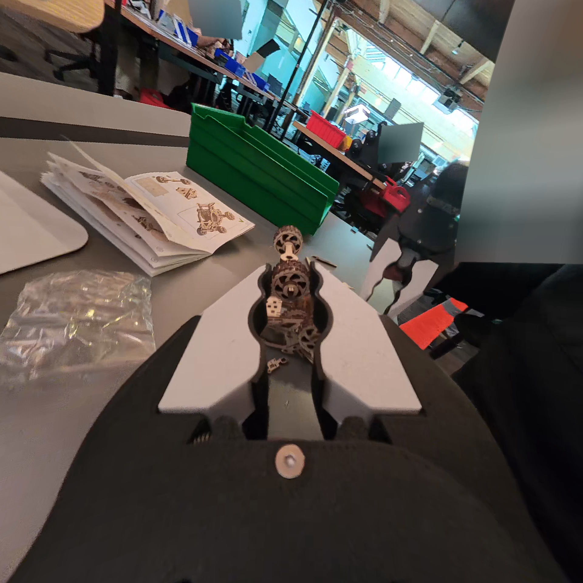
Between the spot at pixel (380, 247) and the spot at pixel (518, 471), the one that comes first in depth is the spot at pixel (518, 471).
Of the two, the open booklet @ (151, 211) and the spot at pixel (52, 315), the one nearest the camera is the spot at pixel (52, 315).
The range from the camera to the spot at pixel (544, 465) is 19.2cm.
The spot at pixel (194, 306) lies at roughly 24.6cm from the camera.
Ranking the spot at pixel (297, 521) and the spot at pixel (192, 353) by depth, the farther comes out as the spot at pixel (192, 353).
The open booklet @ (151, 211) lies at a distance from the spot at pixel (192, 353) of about 21.8cm.
